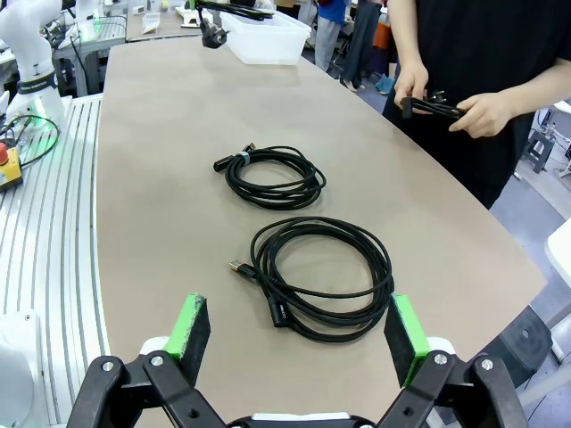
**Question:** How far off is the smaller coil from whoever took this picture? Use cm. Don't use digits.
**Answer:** forty-five centimetres

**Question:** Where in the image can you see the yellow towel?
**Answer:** not in the image

